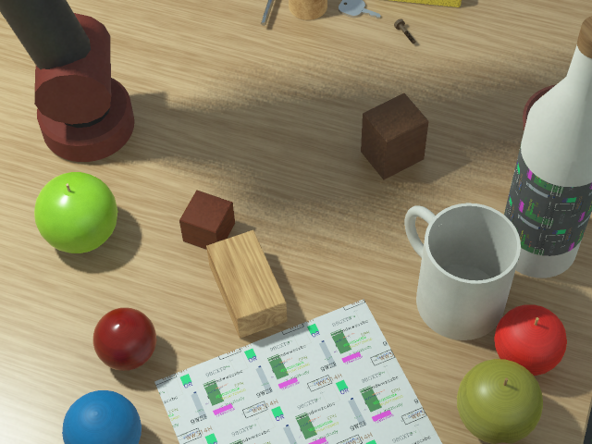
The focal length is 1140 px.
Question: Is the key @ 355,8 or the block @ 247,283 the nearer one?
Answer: block

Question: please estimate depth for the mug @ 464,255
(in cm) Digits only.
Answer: 107.6

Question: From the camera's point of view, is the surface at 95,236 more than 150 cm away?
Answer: no

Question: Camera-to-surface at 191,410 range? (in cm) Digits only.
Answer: 101.5

